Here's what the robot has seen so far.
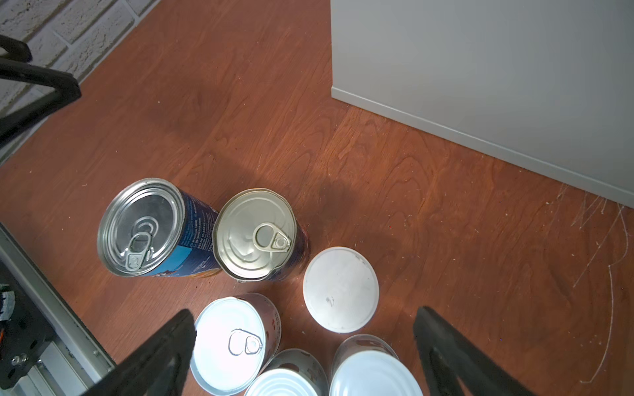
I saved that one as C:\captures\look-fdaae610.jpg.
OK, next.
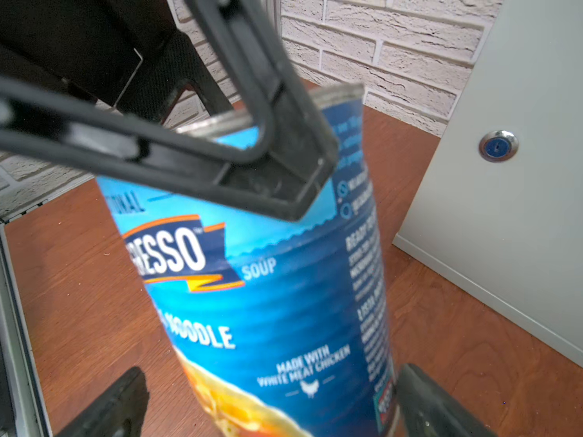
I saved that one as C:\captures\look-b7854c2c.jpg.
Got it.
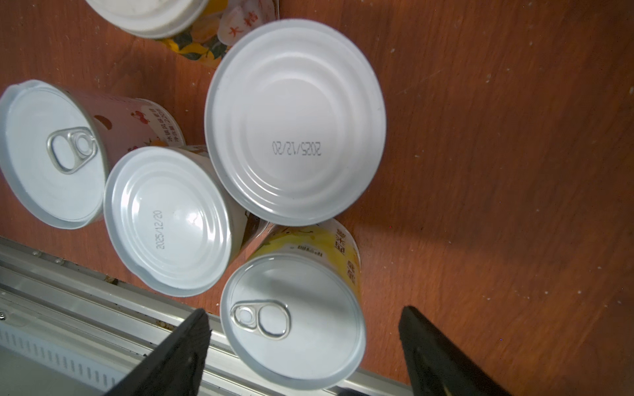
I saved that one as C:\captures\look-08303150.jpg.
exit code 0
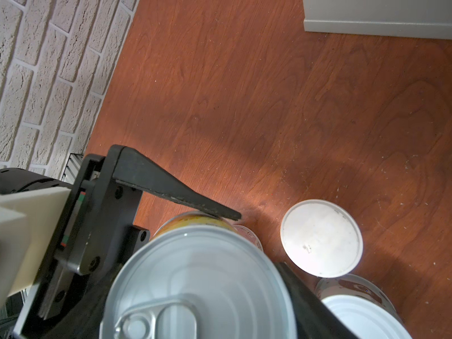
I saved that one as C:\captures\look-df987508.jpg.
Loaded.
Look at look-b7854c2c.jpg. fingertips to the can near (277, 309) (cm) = 4.8
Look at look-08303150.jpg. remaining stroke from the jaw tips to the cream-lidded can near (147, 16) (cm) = 3.8
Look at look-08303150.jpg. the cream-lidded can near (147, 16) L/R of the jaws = left
